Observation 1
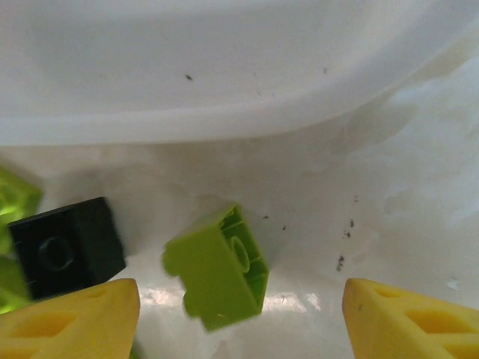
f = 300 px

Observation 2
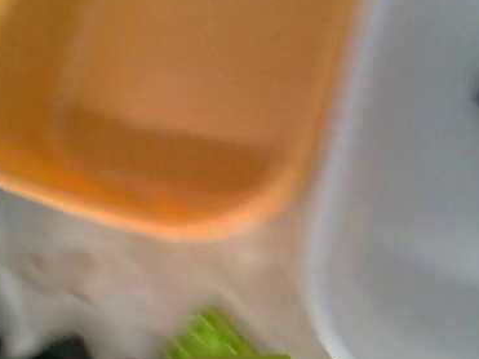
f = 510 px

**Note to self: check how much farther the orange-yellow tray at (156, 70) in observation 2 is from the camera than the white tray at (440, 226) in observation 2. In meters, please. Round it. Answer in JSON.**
{"answer_m": 0.05}

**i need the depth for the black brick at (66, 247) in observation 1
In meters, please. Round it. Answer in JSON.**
{"answer_m": 0.11}

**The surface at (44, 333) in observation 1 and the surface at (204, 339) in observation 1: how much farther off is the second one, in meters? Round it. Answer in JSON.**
{"answer_m": 0.06}

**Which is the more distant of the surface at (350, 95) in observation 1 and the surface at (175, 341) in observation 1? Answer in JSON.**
{"answer": "surface at (175, 341) in observation 1"}

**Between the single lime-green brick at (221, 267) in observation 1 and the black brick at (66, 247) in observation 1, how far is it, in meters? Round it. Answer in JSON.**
{"answer_m": 0.06}

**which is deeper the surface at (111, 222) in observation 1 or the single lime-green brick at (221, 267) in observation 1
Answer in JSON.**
{"answer": "surface at (111, 222) in observation 1"}

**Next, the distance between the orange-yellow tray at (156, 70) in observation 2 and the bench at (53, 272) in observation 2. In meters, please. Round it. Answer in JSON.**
{"answer_m": 0.12}

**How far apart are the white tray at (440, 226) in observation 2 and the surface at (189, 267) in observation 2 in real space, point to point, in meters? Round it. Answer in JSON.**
{"answer_m": 0.11}

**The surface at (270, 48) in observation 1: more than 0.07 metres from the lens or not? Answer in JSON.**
{"answer": true}

